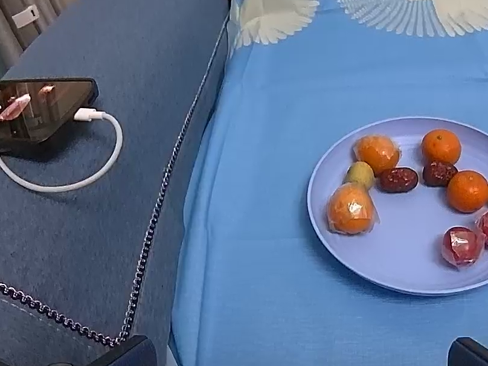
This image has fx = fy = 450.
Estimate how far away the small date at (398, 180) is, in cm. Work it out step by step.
Physical size ≈ 3.5 cm
Opposite edges: (378, 180), (418, 180)
Size in pixels = 418 − 378 = 40 px
Depth = focal length × physical size / size in pixels = 450 × 3.5 / 40 = 39.4 cm
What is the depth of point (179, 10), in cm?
45.7
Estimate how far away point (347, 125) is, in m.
0.465
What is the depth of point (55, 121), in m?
0.265
